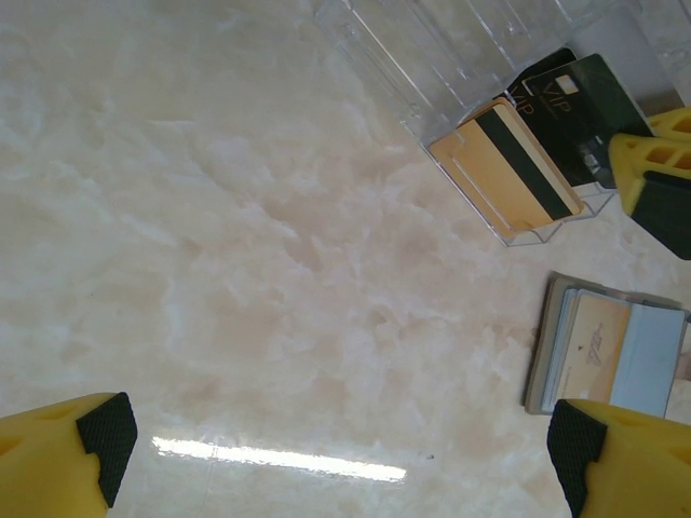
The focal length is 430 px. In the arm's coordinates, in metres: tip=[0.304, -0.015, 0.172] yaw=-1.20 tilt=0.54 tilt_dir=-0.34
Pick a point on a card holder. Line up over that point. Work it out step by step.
Card holder: pixel (610, 345)
Where the gripper would land: (238, 308)
Error right in the picture ~ 0.285 m
Error up in the picture ~ -0.044 m
Picture right, in the arm's axes = (cos(yaw), sin(yaw)) = (cos(-1.20), sin(-1.20)) = (0.362, -0.932)
Picture up, in the arm's axes = (-sin(yaw), cos(yaw)) = (0.932, 0.362)
Move = error right * picture right + error up * picture up = 0.285 * (0.362, -0.932) + (-0.044) * (0.932, 0.362) = (0.062, -0.282) m
Target = tip + move = (0.304, -0.015) + (0.062, -0.282) = (0.366, -0.297) m
Length of the move = sqrt(0.062**2 + (-0.282)**2) = 0.289 m
Lined up before moving (within 0.02 m)? 0.289 >= 0.02, so no
